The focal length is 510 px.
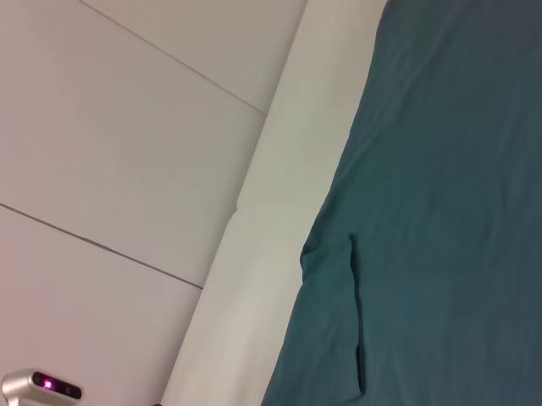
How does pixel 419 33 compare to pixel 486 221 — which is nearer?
pixel 486 221

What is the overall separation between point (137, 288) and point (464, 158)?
0.616 meters

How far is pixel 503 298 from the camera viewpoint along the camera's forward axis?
0.381 meters

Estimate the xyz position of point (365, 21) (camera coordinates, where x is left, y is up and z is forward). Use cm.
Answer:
(-14.6, 29.9, 84.3)

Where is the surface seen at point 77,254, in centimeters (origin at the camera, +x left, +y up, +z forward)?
(32.8, -8.2, 85.2)

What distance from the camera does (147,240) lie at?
0.914 m

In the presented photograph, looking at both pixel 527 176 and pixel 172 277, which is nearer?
pixel 527 176

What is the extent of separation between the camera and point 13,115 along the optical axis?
2.730ft

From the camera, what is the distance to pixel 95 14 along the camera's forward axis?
36.16 inches

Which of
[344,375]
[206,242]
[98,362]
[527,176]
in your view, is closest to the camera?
[527,176]

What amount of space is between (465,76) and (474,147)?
0.102 meters

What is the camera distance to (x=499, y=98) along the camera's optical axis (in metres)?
0.481

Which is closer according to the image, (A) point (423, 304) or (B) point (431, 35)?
(A) point (423, 304)

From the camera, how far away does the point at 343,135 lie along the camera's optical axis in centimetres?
72.7

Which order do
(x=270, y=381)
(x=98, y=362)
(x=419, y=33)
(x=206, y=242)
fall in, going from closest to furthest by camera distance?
(x=270, y=381), (x=419, y=33), (x=98, y=362), (x=206, y=242)

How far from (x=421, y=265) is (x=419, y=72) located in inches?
10.35

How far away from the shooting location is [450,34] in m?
0.600

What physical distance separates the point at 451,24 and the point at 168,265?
0.605 m

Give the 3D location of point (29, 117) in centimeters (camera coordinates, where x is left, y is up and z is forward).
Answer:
(40.2, 14.1, 84.3)

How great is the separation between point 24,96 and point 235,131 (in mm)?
379

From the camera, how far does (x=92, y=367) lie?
0.844m

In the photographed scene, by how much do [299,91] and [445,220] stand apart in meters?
0.552

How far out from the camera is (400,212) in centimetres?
53.1
